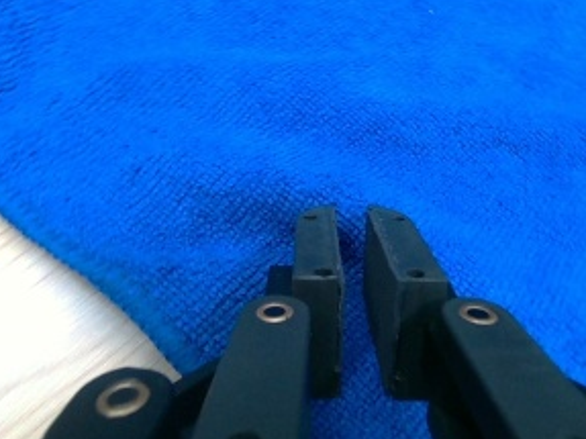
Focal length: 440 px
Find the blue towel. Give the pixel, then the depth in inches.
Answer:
(384, 96), 7.1 inches
